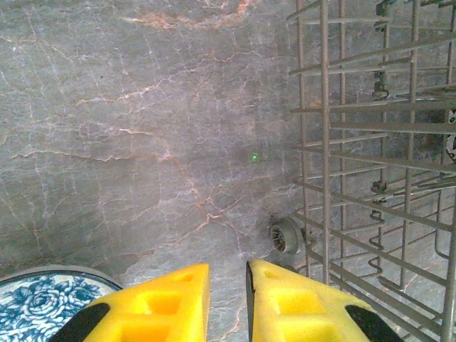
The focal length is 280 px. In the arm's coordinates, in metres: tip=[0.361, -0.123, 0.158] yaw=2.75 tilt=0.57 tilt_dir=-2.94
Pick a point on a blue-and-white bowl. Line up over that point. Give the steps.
Blue-and-white bowl: pixel (43, 303)
Spot straight below the gripper: (143, 193)
Error right in the picture ≈ -0.074 m
Error up in the picture ≈ -0.069 m
Picture right, in the arm's axes = (cos(yaw), sin(yaw)) = (cos(2.75), sin(2.75)) = (-0.924, 0.382)
Picture up, in the arm's axes = (-sin(yaw), cos(yaw)) = (-0.382, -0.924)
Move = error right * picture right + error up * picture up = -0.074 * (-0.924, 0.382) + (-0.069) * (-0.382, -0.924) = (0.095, 0.035) m
Goal = tip + move = (0.361, -0.123) + (0.095, 0.035) = (0.456, -0.088) m
Distance to move = sqrt(0.095^2 + 0.035^2) = 0.101 m
Lined up already (within 0.02 m)? 0.101 >= 0.02, so no
